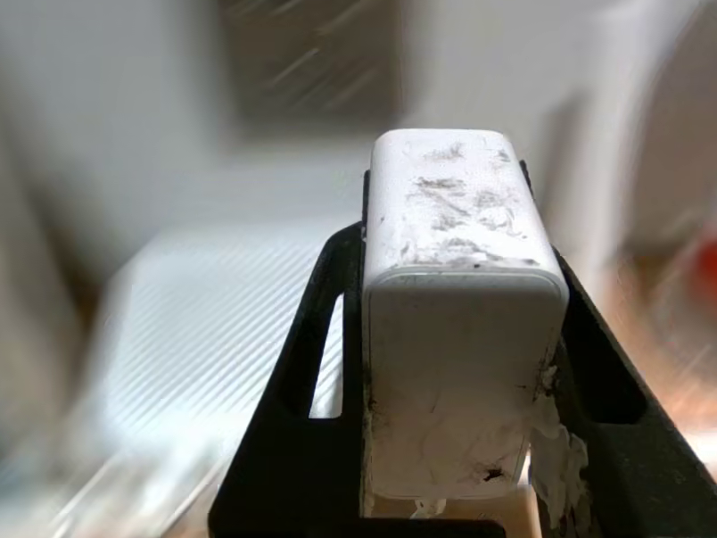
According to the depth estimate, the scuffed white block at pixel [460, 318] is 0.096 meters from the camera.
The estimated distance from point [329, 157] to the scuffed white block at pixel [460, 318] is 0.204 meters.
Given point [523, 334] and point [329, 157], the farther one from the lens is point [329, 157].
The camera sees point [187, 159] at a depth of 0.286 meters.
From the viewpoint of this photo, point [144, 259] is 0.335 meters away.
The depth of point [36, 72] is 0.253 meters.
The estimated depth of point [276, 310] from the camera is 0.307 meters.
